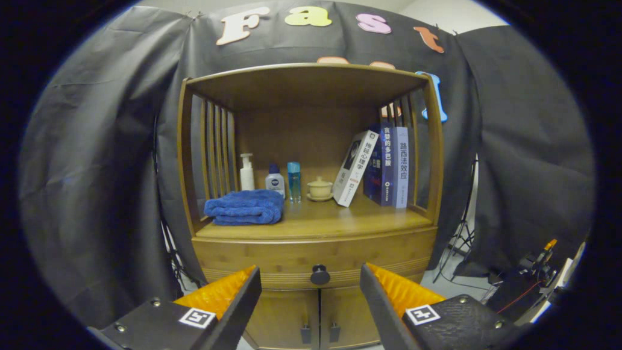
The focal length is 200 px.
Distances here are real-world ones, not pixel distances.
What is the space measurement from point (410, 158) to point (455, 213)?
0.756 meters

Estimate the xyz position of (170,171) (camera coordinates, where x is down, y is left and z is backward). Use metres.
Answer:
(-0.030, 0.573, -0.660)

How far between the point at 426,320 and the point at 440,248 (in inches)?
51.96

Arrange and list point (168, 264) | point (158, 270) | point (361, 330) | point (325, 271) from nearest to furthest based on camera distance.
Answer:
point (325, 271)
point (361, 330)
point (158, 270)
point (168, 264)

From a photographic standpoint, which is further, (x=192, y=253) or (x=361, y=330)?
(x=192, y=253)

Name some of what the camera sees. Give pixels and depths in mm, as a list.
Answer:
- white pump bottle (247, 172): 622 mm
- countertop (337, 218): 450 mm
- folded blue towel (245, 207): 415 mm
- lidded cup (319, 188): 606 mm
- wooden cabinet (313, 221): 440 mm
- dark round knob (320, 275): 328 mm

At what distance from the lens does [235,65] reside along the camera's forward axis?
0.704 meters

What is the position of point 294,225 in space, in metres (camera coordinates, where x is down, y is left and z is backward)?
(0.126, 0.036, -0.417)

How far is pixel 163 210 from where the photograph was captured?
2.151ft

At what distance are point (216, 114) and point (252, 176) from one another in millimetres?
266

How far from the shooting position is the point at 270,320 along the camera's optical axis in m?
0.369

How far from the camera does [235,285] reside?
0.331ft

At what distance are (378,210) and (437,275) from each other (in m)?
1.138

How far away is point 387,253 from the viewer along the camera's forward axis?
357mm

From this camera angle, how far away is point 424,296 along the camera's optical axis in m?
0.076

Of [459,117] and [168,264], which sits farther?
[459,117]

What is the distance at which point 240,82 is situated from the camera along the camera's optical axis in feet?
1.282

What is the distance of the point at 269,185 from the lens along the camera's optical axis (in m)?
0.633
